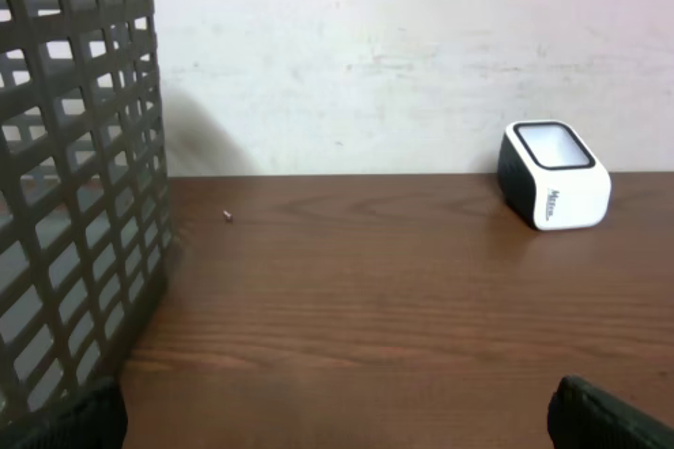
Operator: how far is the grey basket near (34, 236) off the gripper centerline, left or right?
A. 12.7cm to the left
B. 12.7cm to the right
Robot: A
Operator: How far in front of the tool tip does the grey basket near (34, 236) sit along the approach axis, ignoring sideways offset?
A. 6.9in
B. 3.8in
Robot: B
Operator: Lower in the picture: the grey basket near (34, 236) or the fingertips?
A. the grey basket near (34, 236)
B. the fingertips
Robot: B
